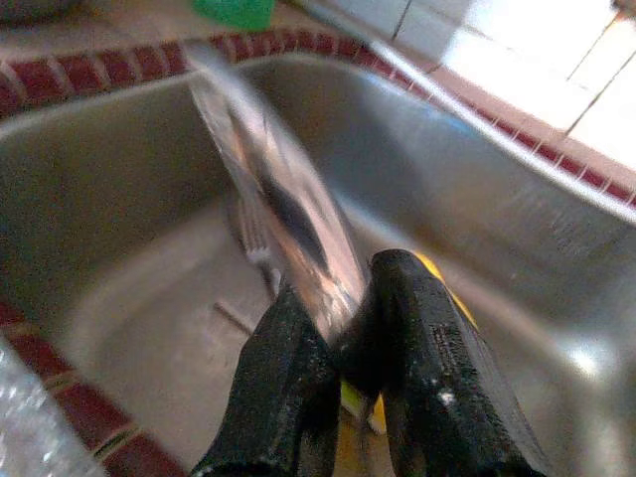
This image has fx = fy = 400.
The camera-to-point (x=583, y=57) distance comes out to 33cm.
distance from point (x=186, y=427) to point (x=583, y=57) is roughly 41cm
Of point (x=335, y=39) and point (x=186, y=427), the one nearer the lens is point (x=186, y=427).
